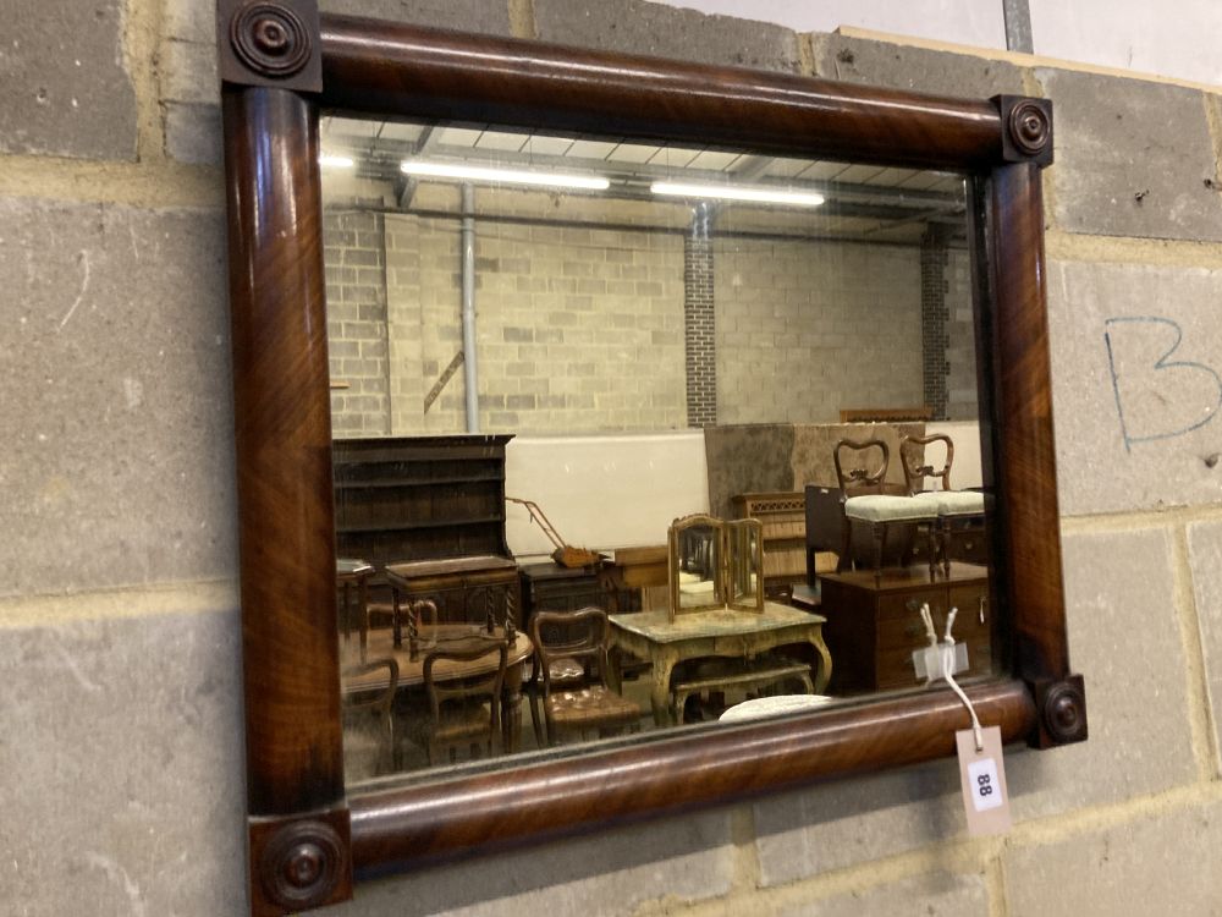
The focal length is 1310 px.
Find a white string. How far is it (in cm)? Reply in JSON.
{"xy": [956, 685], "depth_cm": 92.8}
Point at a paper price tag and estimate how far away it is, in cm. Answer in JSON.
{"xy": [984, 781], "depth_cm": 92.0}
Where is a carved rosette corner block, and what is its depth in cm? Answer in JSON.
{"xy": [1060, 712], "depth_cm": 95.1}
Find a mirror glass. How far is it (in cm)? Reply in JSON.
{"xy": [633, 428], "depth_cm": 85.1}
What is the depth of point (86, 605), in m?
0.759
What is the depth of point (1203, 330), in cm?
107.6
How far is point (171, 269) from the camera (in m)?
0.776
